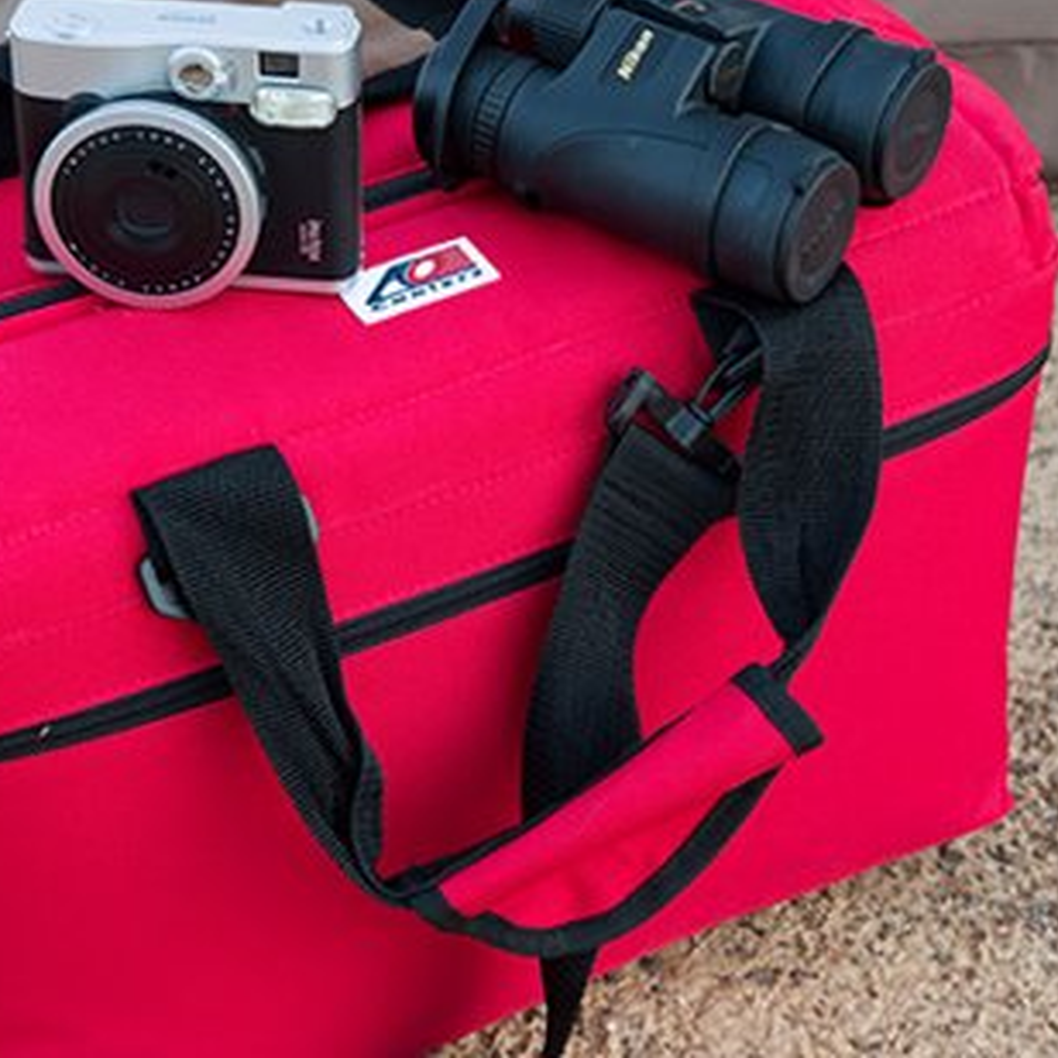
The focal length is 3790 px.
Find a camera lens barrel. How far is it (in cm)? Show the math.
Pixel: (145, 204)
Endpoints: (36, 166), (255, 242)
Size in the image = sqrt((255 - 36)**2 + (242 - 166)**2) = 232 px
Actual size ~ 6.9 cm
Distance = focal length * actual size / size in the image = 3790 * 6.9 / 232 = 112.7 cm
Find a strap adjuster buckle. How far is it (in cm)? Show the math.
Pixel: (671, 420)
Endpoints: (616, 393), (736, 462)
Size in the image = sqrt((736 - 616)**2 + (462 - 393)**2) = 138 px
Actual size ~ 4.2 cm
Distance = focal length * actual size / size in the image = 3790 * 4.2 / 138 = 115.3 cm
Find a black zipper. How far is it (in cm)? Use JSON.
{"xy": [214, 678], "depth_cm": 112.7}
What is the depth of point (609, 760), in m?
1.173
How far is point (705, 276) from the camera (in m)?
1.170
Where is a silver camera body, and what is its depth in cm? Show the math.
Pixel: (187, 142)
Endpoints: (15, 108), (358, 180)
Size in the image = sqrt((358 - 15)**2 + (180 - 108)**2) = 350 px
Actual size ~ 10.4 cm
Distance = focal length * actual size / size in the image = 3790 * 10.4 / 350 = 112.6 cm
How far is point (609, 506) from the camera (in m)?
1.150
